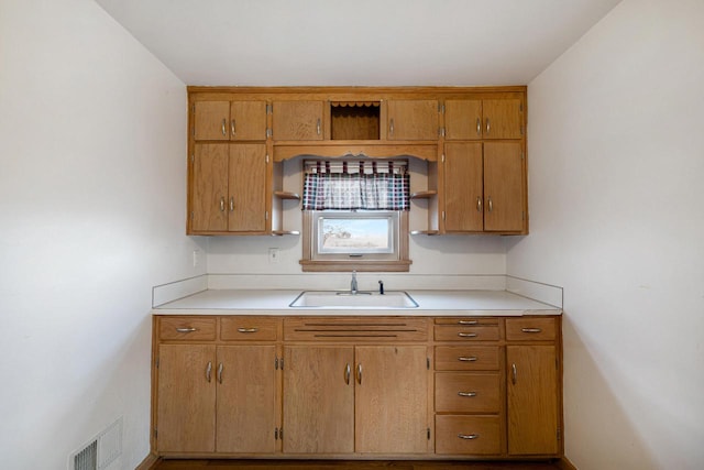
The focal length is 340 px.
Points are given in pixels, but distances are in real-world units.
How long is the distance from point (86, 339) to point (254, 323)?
798mm

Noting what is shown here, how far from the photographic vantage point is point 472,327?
79.6 inches

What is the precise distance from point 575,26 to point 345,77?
130 cm

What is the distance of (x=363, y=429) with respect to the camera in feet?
6.53

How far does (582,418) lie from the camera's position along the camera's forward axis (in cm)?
182

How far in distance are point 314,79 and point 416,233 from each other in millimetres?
1361

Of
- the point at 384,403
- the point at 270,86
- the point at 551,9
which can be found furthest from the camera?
the point at 270,86

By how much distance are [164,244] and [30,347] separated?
3.15ft

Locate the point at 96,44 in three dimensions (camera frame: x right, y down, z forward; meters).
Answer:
(-1.20, -0.89, 1.58)

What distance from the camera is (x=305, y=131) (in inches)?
94.9

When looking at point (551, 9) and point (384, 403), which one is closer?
point (551, 9)

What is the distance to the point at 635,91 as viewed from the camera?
149cm

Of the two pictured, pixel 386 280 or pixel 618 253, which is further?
pixel 386 280

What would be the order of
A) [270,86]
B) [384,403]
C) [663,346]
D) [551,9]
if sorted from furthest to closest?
1. [270,86]
2. [384,403]
3. [551,9]
4. [663,346]

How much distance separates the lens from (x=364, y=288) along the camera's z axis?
2.74 meters

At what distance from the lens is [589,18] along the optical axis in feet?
5.46

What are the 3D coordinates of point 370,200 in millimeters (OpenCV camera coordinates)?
(144, -270, 2680)

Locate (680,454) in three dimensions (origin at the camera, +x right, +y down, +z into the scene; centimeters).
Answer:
(126, 84, 130)

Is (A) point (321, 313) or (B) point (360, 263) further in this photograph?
(B) point (360, 263)

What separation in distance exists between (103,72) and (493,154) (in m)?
2.34

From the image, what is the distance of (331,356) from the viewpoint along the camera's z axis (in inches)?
79.4

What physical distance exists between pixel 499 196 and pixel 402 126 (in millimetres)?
856

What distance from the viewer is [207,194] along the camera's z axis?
2.42 meters
